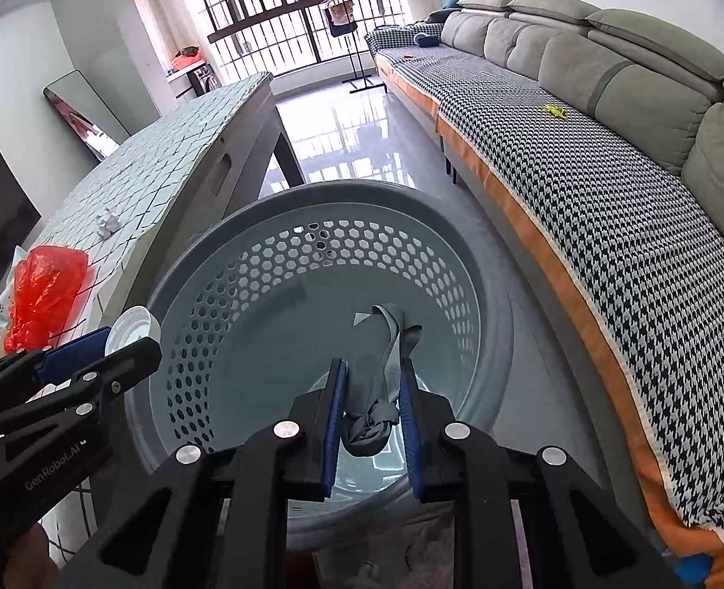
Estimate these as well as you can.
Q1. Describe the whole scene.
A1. A gripper holds a piece of dark grey fabric over a round grey plastic basket with holes around its sides. A long sofa with a black-and-white patterned cover and orange trim runs along the right, and a table with a pale, line-patterned cover is on the left. Light comes through a barred window at the back and reflects off the shiny floor.

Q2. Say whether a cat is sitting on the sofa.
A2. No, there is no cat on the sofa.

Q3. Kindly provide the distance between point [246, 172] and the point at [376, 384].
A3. 52.5 centimetres

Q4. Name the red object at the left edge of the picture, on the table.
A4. A red plastic bag

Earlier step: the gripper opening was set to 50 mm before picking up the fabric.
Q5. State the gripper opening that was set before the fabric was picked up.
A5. 50 mm

